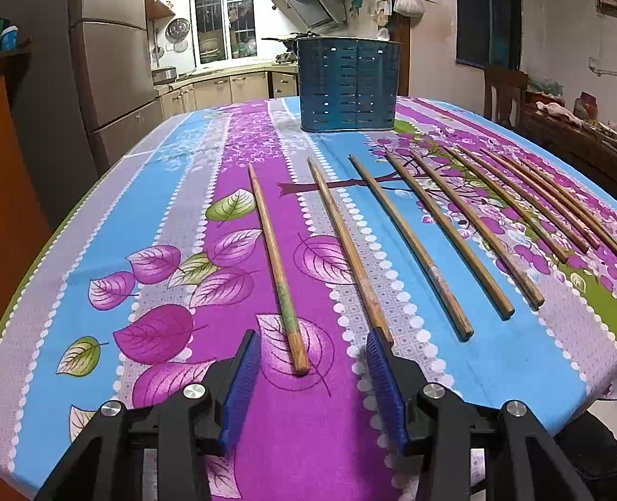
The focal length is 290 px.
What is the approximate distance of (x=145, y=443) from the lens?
6.0cm

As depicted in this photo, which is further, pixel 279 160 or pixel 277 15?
pixel 277 15

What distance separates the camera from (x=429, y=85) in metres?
1.432

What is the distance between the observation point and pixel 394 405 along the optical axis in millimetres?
73

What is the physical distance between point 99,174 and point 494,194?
96.1cm

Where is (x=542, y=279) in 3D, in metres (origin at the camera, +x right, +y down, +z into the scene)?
(0.163, 0.019, 0.154)

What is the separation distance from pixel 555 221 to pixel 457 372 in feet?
0.710

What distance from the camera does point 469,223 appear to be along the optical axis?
208mm

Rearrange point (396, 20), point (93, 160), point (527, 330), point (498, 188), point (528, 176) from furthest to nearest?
1. point (396, 20)
2. point (93, 160)
3. point (528, 176)
4. point (498, 188)
5. point (527, 330)

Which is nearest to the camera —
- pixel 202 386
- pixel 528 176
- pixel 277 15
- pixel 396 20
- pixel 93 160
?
pixel 202 386

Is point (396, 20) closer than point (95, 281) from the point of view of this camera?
No

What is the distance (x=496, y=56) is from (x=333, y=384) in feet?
8.123

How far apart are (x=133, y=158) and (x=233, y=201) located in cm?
28.1

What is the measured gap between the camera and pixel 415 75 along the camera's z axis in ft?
4.522

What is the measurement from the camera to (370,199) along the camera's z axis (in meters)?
0.238

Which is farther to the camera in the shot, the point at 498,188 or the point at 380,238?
the point at 498,188

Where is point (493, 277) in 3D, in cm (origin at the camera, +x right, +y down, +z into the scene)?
(11.9, 1.7, 16.0)

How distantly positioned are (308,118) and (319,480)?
418mm

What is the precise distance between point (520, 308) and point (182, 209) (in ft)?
0.885

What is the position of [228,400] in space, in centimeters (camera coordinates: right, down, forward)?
(-2.4, 4.4, 7.5)

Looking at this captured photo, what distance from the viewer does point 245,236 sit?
203mm

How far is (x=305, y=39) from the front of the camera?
0.321m

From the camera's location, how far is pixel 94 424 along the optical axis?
0.054 metres
